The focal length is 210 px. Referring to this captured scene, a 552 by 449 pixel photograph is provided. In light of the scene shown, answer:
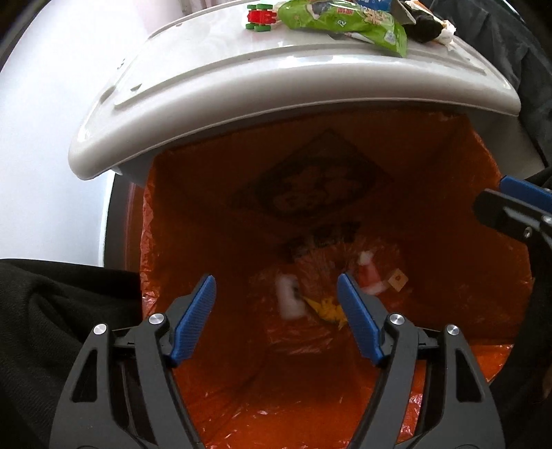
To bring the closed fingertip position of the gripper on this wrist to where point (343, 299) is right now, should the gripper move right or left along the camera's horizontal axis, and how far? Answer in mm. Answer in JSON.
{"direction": "right", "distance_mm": 35}

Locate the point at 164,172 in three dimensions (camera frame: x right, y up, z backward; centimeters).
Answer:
(-11.1, 5.1, -18.3)

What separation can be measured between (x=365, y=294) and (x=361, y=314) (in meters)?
0.01

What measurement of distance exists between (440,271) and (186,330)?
0.35m

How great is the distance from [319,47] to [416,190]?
261 millimetres

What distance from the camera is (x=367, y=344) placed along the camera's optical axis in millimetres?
68

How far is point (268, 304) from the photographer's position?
1.252 ft

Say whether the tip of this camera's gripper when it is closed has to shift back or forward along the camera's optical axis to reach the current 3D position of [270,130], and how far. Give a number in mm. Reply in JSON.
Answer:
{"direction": "forward", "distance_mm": 40}

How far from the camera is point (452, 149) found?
18.5 centimetres

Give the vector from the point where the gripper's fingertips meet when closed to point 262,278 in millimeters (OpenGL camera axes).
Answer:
(-29, -67, -261)

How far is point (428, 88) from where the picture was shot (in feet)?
0.38

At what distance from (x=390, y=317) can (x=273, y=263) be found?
0.34 meters

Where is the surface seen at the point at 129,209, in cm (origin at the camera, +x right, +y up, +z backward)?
(-45.2, 4.7, -53.2)

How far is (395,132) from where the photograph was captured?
18.3 centimetres

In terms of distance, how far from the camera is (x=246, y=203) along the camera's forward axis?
0.900 ft

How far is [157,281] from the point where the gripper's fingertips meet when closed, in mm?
97

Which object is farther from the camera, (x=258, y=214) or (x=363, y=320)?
(x=258, y=214)

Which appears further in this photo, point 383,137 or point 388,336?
point 383,137

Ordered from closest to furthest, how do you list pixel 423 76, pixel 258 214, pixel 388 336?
pixel 388 336 < pixel 423 76 < pixel 258 214

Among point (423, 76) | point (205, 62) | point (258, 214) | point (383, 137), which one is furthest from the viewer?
point (258, 214)

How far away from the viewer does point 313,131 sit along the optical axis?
17.8 centimetres

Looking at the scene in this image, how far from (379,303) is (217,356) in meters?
0.20

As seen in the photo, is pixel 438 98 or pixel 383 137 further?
pixel 383 137

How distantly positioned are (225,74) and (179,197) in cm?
12.8

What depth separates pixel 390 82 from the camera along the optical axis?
0.383 feet

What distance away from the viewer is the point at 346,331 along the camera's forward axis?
347 millimetres

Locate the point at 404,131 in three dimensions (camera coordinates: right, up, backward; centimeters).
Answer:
(13.5, 10.0, -18.1)
